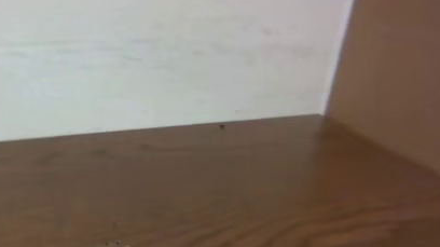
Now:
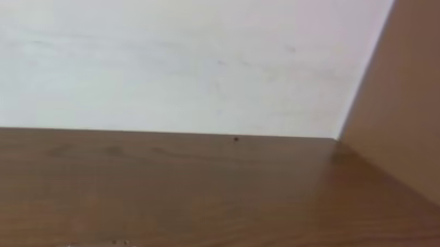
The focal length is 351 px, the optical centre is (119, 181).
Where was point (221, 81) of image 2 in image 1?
[200, 71]
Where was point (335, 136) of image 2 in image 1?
[321, 111]
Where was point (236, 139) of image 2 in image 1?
[223, 127]
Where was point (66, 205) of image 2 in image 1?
[57, 212]
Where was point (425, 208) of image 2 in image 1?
[416, 173]
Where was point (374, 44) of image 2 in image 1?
[348, 16]
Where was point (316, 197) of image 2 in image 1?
[306, 175]
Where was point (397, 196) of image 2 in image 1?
[387, 165]
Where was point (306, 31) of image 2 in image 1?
[279, 12]
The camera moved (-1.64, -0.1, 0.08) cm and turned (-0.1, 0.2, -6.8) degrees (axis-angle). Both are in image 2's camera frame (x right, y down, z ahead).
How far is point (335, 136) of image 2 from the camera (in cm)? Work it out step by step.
Match in image 1: (321, 111)
Lens distortion: small
Corrected for the turn = (321, 111) rotated by (0.1, -0.2, 6.8) degrees = (326, 135)
Shift in x = 326 − 335 = -9 px, too small to triangulate
Depth ≈ 70.1 cm
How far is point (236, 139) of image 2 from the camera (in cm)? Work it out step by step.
Match in image 1: (223, 127)
Lens distortion: small
Corrected for the turn = (223, 127) rotated by (0.1, -0.2, 6.8) degrees = (227, 139)
Shift in x = 227 − 236 = -9 px, too small to triangulate
Depth ≈ 65.6 cm
